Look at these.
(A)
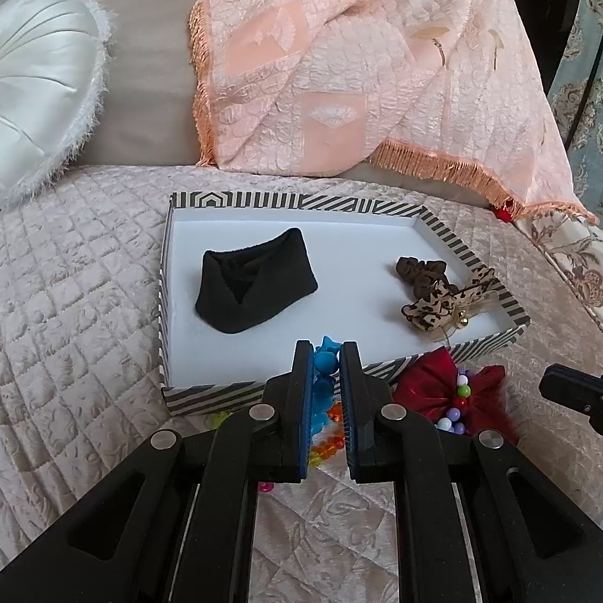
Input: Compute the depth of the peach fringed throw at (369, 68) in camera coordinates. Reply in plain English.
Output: The camera sees the peach fringed throw at (369, 68) at a depth of 0.43 metres.
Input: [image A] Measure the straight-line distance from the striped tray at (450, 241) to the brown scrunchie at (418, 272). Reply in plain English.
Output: The straight-line distance between the striped tray at (450, 241) and the brown scrunchie at (418, 272) is 0.10 metres.
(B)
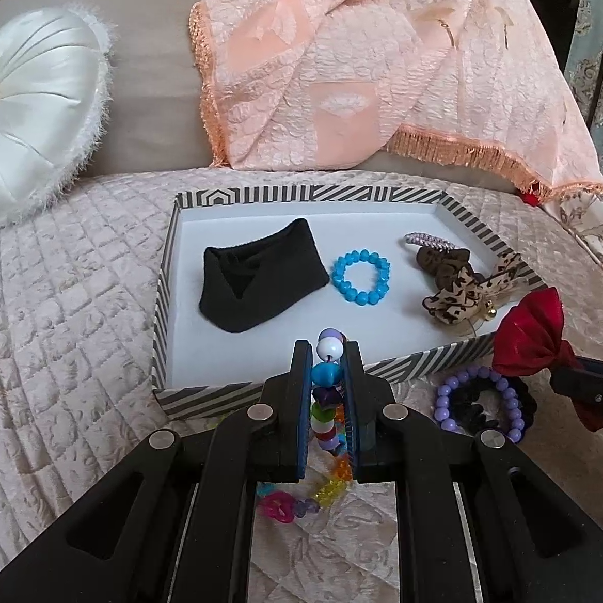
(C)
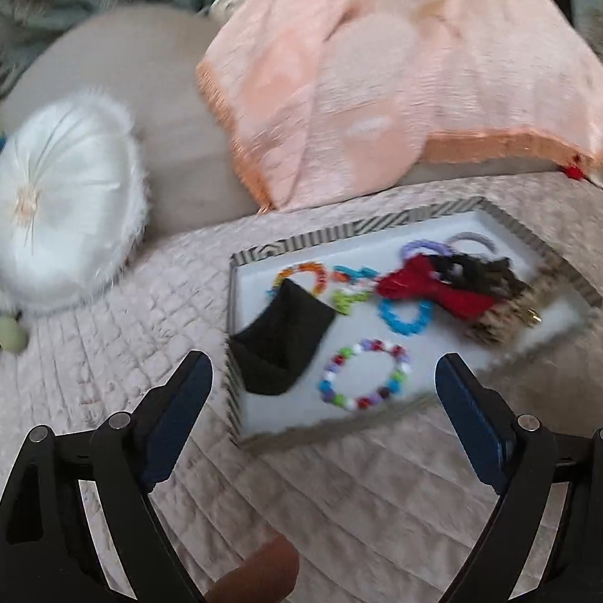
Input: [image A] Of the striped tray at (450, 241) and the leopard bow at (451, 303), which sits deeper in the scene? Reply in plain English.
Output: In terms of distance to the camera, between the striped tray at (450, 241) and the leopard bow at (451, 303) the larger belongs to the striped tray.
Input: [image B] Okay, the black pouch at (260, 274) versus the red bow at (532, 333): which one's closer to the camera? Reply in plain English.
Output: For the black pouch at (260, 274) versus the red bow at (532, 333), closer to the camera is the red bow.
